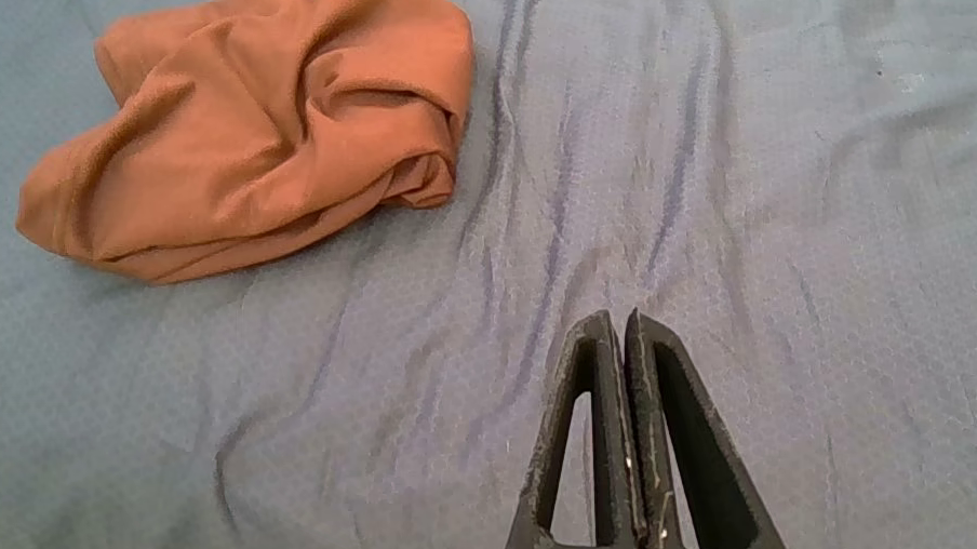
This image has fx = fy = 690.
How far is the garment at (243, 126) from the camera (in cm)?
41.6
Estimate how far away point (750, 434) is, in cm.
33.3
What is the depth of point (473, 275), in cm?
40.1
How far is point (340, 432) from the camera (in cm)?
33.9
